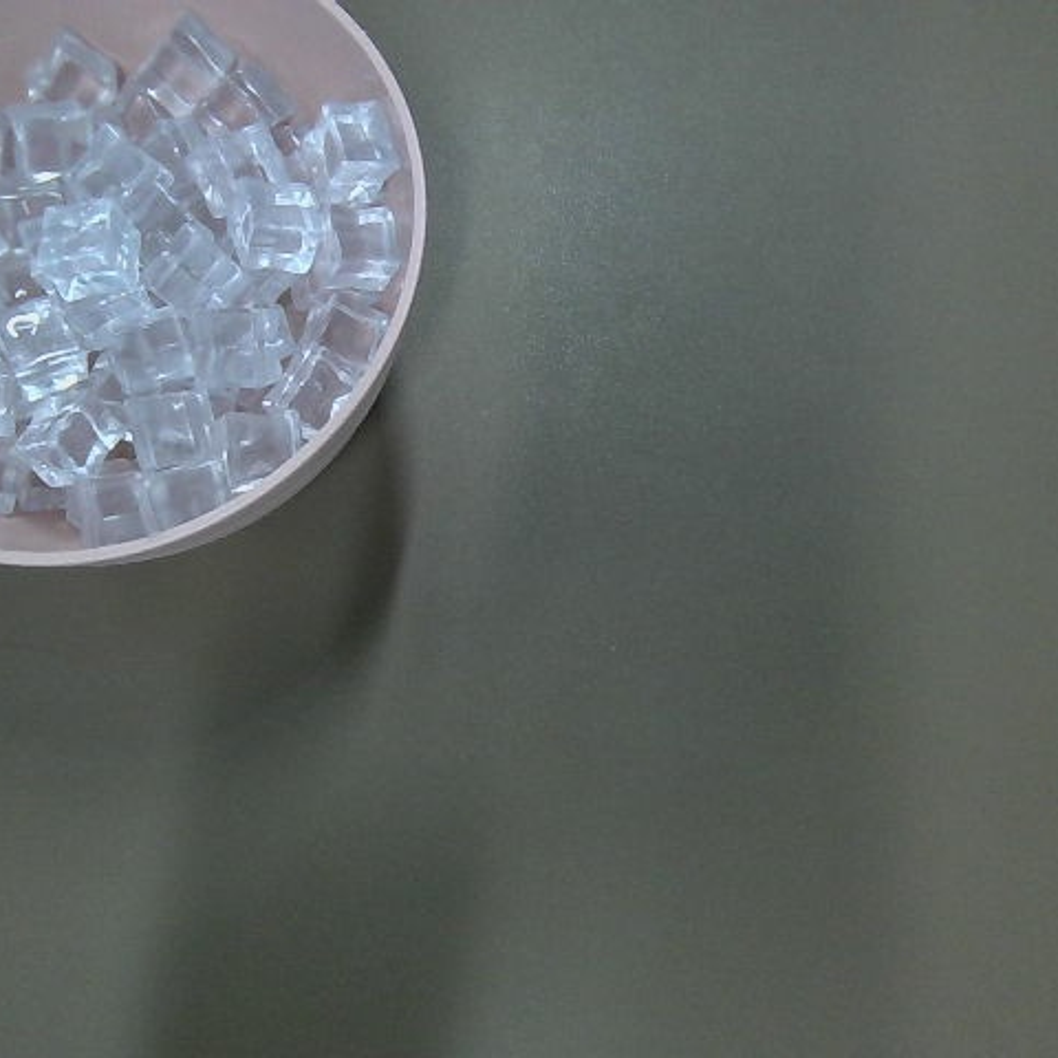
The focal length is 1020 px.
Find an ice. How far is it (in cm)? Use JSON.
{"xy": [89, 252], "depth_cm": 31.1}
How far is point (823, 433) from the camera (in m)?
0.364
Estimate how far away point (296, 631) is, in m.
0.357
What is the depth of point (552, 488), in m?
0.364
